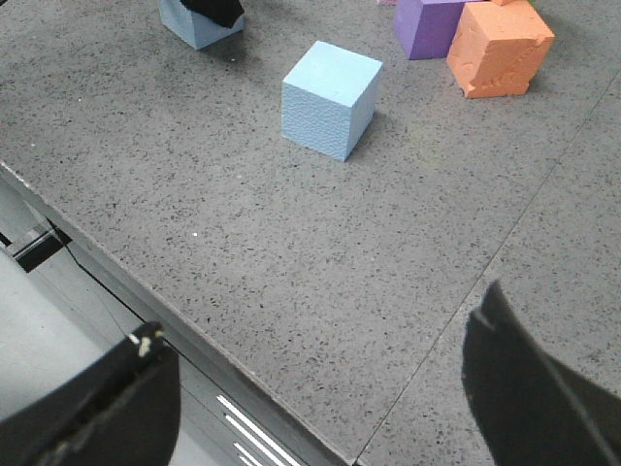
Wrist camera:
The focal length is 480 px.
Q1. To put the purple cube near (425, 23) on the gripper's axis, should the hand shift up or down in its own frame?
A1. up

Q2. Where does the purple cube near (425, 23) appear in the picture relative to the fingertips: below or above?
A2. Above.

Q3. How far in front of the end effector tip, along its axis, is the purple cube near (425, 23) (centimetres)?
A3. 39.3

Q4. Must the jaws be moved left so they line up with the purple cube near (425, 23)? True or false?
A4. False.

